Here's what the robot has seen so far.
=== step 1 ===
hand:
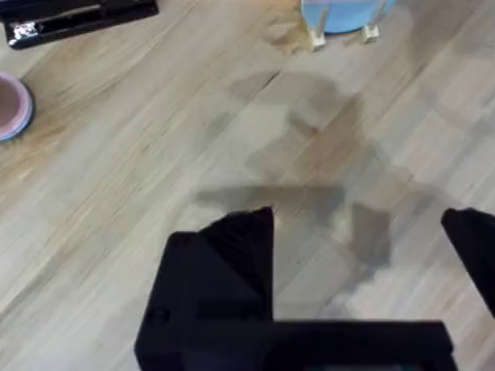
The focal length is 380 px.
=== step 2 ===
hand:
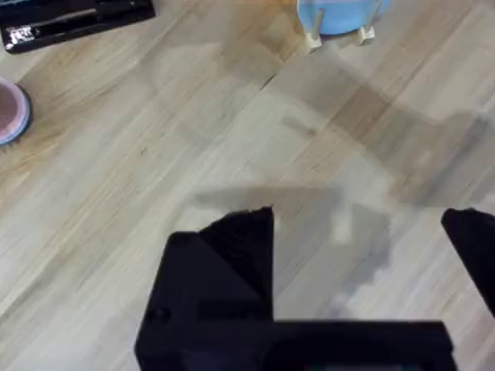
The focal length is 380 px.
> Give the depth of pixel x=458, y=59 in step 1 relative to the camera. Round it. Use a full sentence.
Relative to the camera, pixel x=458, y=59 in step 1 sits at a depth of 46 centimetres.
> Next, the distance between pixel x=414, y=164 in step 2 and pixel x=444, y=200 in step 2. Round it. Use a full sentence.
The estimated distance from pixel x=444, y=200 in step 2 to pixel x=414, y=164 in step 2 is 6 centimetres.
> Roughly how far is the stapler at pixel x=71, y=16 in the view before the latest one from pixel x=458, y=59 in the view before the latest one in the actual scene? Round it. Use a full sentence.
The stapler at pixel x=71, y=16 in the view before the latest one and pixel x=458, y=59 in the view before the latest one sit about 48 centimetres from each other.
